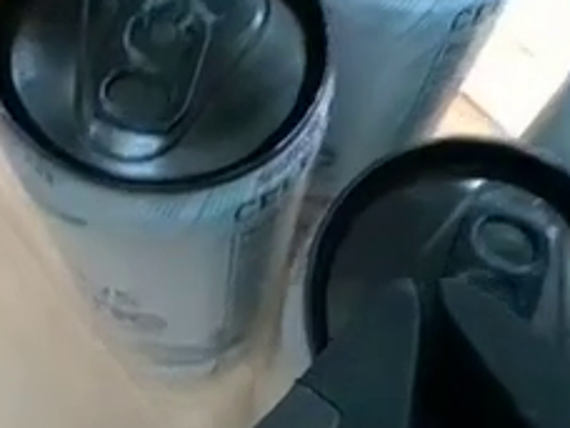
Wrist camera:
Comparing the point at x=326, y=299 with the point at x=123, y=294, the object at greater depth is the point at x=123, y=294.
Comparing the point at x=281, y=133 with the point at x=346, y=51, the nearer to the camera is the point at x=281, y=133.
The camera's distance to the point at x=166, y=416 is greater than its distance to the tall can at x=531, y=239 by 13.6 cm.
